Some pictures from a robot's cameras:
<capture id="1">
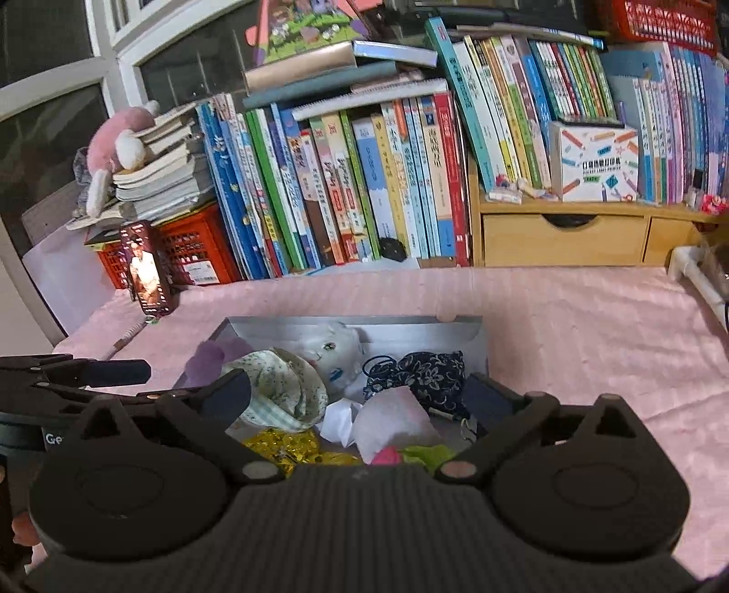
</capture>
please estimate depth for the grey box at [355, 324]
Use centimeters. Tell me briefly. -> The grey box at [355, 324] sits 35.1 cm from the camera.
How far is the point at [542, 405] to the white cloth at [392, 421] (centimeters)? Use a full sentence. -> As the crow flies, the point at [542, 405] to the white cloth at [392, 421] is 15.1 cm.
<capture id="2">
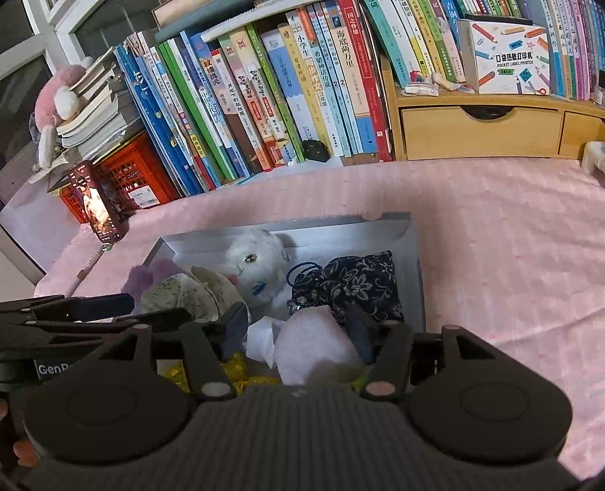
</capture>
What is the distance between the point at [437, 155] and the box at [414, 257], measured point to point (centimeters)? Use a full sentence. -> From the point at [437, 155] to the box at [414, 257] it is 18.6 cm.
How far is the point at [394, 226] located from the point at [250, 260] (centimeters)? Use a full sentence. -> Going straight from the point at [394, 226] to the point at [250, 260] covers 13.2 cm.
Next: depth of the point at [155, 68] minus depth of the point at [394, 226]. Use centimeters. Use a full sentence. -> Relative to the camera, the point at [155, 68] is deeper than the point at [394, 226] by 6.3 cm.
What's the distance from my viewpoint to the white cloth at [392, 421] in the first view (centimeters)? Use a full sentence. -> Relative to the camera, the white cloth at [392, 421] in the first view sits at a depth of 21.5 cm.
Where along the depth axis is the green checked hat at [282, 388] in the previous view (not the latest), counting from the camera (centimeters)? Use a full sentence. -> Measured from the camera, the green checked hat at [282, 388] in the previous view (not the latest) is 24.5 cm away.
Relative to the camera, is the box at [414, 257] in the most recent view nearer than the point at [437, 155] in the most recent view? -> Yes.
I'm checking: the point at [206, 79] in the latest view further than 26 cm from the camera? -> Yes.
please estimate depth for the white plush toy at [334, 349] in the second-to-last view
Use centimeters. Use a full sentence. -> The white plush toy at [334, 349] in the second-to-last view lies at roughly 30.3 cm from the camera.
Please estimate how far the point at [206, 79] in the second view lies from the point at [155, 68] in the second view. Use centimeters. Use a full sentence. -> The distance separating the point at [206, 79] in the second view and the point at [155, 68] in the second view is roughly 8.1 cm.
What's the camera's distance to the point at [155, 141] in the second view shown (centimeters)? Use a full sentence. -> In camera coordinates, the point at [155, 141] in the second view shown has a depth of 40.0 cm.
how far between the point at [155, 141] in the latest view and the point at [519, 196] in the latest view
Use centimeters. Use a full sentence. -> From the point at [155, 141] in the latest view to the point at [519, 196] in the latest view it is 51.9 cm.
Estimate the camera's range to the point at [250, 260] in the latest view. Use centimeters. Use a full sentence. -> The point at [250, 260] in the latest view appears at a camera distance of 24.3 cm.
